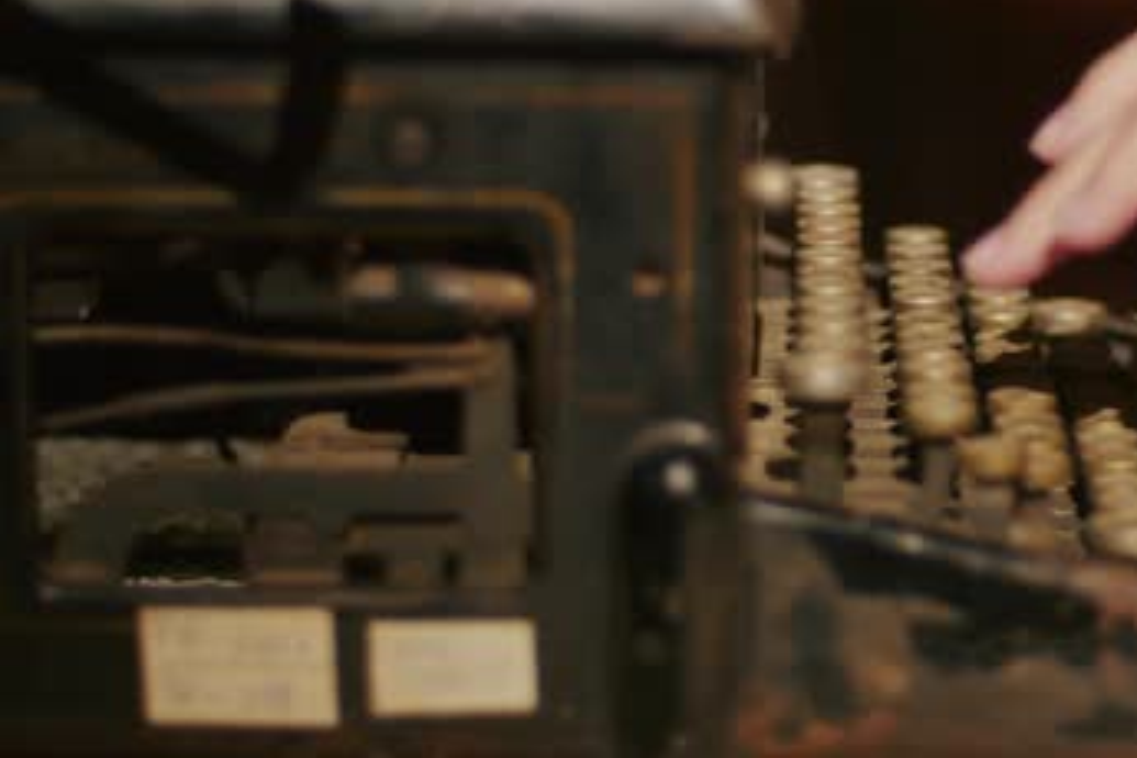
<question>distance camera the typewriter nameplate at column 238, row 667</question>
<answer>83.3 centimeters.</answer>
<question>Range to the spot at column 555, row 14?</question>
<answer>It's roughly 80.1 centimeters from the lens.</answer>
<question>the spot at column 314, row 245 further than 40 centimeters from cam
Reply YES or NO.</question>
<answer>YES</answer>
